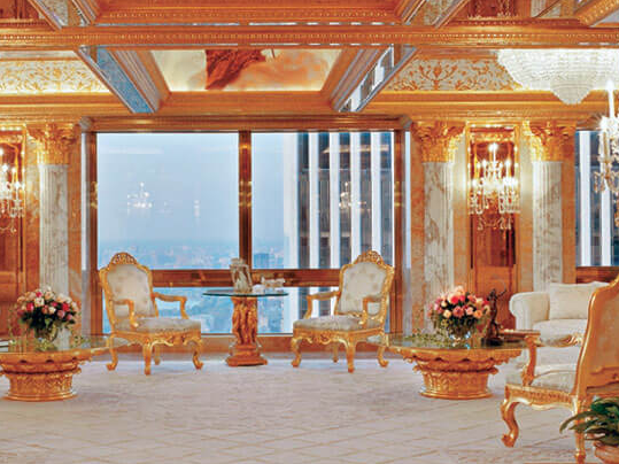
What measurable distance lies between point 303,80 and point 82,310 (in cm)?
406

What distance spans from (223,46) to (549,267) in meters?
6.61

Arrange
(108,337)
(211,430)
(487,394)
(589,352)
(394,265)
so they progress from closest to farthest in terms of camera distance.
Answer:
(589,352), (211,430), (487,394), (108,337), (394,265)

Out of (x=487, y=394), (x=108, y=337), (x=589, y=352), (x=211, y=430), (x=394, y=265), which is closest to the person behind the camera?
(x=589, y=352)

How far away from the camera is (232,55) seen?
1189cm

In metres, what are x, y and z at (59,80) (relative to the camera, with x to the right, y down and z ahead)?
(-3.04, -1.83, 12.02)

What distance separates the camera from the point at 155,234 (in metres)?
13.5

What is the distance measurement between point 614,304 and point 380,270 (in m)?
5.56

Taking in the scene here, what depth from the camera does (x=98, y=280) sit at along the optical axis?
42.9 feet

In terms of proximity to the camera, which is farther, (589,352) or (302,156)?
(302,156)

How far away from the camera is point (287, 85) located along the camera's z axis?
507 inches

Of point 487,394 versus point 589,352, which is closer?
point 589,352

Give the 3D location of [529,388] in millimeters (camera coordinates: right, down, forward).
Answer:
(1511, 1071, 7075)

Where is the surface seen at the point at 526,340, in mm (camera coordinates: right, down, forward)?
(1640, 816, 7779)

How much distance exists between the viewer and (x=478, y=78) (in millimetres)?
12272

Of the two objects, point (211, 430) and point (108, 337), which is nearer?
point (211, 430)

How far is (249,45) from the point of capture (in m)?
7.79

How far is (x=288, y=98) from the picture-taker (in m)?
13.1

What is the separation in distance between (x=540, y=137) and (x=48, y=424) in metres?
7.51

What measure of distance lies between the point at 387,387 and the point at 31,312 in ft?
11.7

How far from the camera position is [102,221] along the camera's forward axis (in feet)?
43.6

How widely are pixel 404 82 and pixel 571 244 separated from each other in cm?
305

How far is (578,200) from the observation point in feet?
44.1
